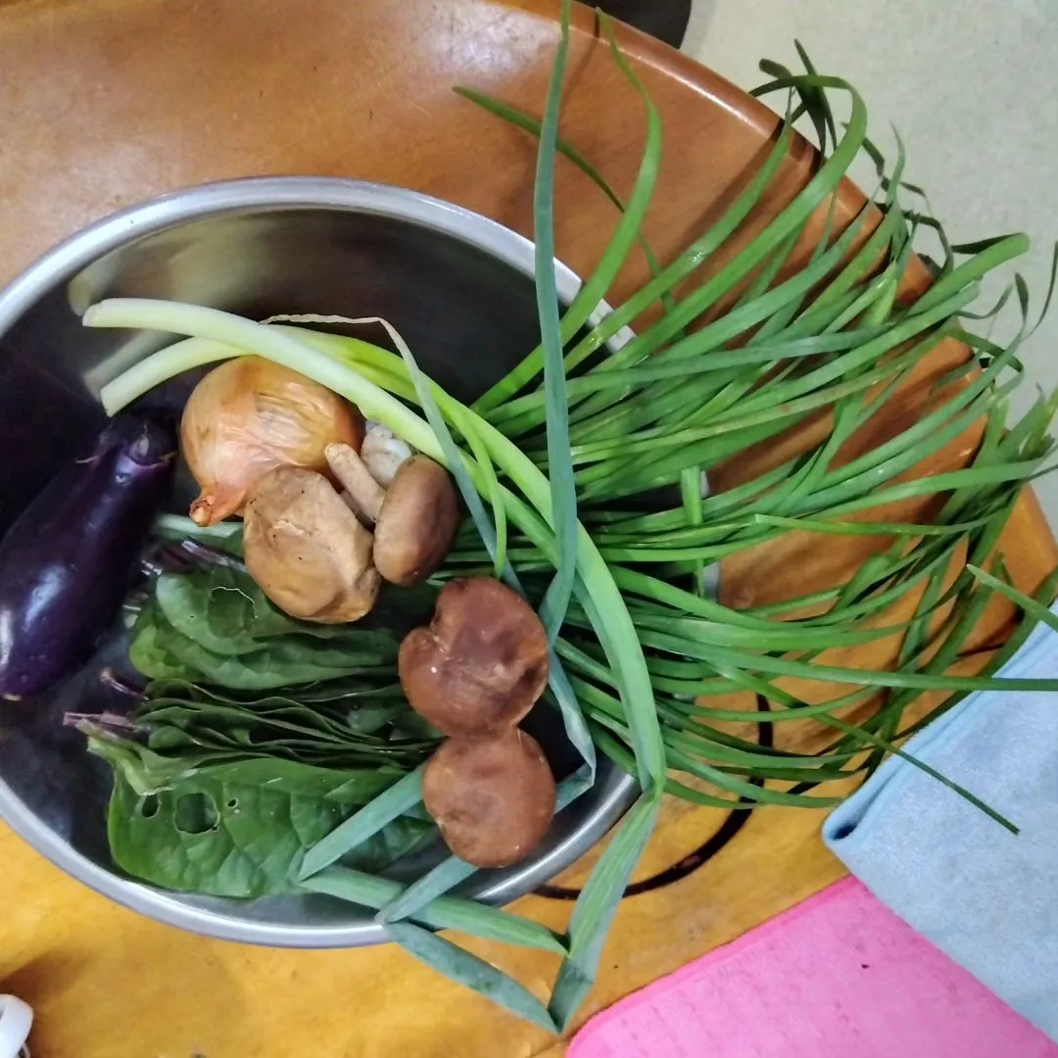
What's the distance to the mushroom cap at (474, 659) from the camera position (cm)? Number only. 58.3
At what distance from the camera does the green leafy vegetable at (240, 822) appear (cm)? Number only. 61.7
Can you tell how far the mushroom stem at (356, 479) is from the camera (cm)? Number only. 63.3
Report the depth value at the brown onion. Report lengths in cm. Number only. 62.6
